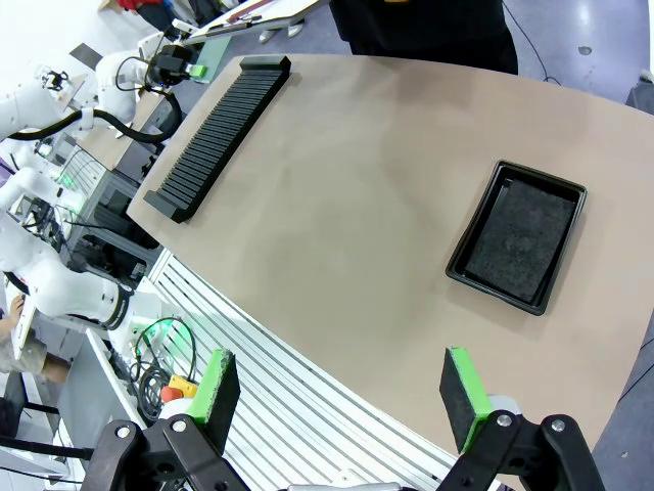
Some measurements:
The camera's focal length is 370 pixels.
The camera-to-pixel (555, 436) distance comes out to 7.7 centimeters.
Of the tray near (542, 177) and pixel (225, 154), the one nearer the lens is the tray near (542, 177).
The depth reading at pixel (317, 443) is 62.6 centimeters.
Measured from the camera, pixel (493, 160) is 51.3 centimeters away.
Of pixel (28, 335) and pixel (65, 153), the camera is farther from pixel (65, 153).
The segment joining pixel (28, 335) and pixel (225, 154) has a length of 186.3 centimeters.
